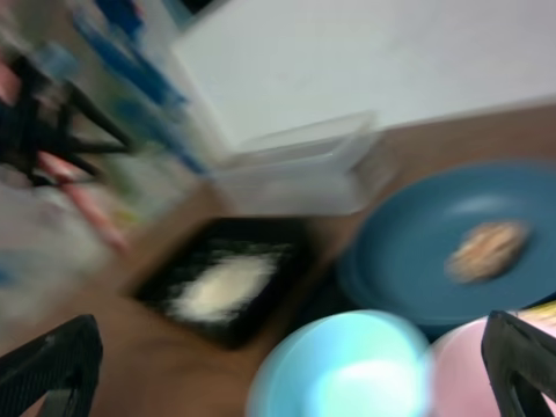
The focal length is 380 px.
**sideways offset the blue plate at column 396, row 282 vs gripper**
right: 9.8 cm

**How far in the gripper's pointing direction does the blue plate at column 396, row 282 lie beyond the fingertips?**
22.4 cm

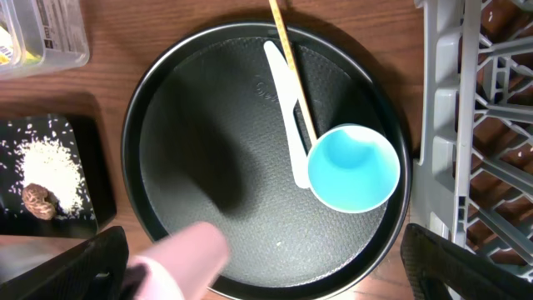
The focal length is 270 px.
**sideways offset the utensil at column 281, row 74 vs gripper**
right: 1.8 cm

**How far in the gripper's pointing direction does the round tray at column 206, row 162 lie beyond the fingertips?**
24.5 cm

